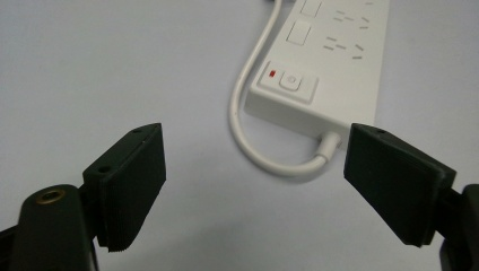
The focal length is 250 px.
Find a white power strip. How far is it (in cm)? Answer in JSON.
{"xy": [313, 93], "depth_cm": 16.7}
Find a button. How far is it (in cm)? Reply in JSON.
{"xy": [299, 31], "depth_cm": 20.4}
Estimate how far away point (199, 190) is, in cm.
15.1
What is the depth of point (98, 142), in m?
0.162
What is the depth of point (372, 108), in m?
0.166
